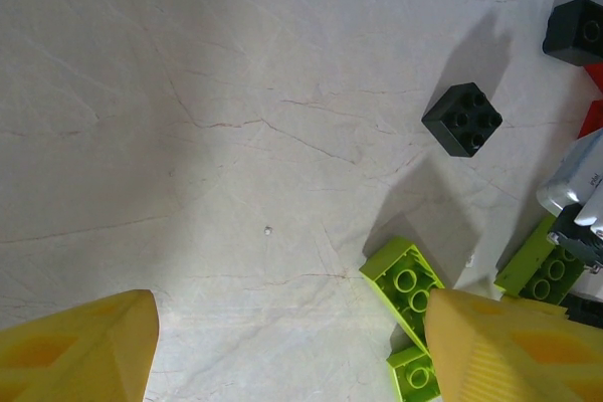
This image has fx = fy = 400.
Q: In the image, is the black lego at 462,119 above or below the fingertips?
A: Above.
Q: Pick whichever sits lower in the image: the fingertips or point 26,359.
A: Point 26,359.
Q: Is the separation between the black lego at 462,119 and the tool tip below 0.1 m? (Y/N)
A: N.
